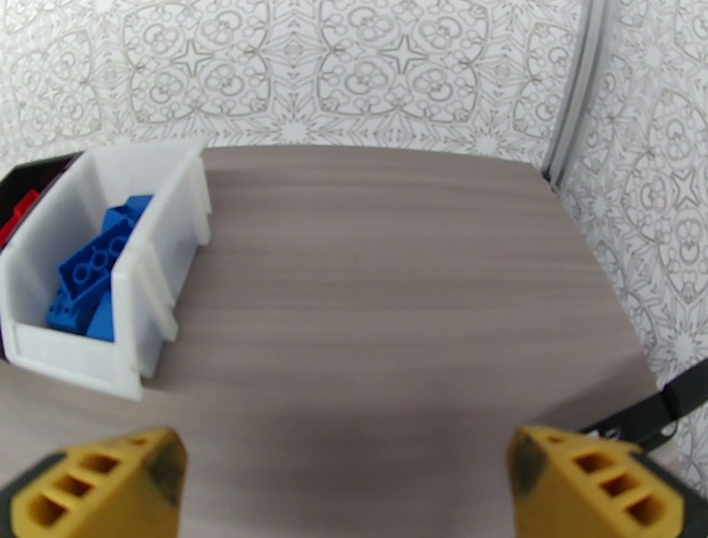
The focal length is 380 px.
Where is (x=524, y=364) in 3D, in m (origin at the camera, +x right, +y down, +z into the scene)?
(0.114, 0.060, 0.216)

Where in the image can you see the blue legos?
(88, 274)

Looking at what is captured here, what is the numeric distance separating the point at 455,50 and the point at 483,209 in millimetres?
194

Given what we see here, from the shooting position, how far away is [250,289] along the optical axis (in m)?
0.25

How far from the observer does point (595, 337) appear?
232 mm

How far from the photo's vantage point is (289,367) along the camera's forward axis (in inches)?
8.22

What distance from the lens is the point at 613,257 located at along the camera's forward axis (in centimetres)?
34.6

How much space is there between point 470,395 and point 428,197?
0.20 metres

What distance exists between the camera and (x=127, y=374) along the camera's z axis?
155 millimetres

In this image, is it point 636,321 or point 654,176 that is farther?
point 636,321

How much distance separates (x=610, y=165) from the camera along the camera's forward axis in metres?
0.34

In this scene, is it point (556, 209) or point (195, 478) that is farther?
point (556, 209)

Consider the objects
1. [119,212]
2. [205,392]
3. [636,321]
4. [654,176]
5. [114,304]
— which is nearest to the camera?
[114,304]

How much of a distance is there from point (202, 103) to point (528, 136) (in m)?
0.42

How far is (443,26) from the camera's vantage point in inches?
13.10

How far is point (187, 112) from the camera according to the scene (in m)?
0.39

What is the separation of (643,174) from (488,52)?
228 millimetres

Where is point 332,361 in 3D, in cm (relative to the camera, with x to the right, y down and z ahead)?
(-1.1, 5.2, 21.4)
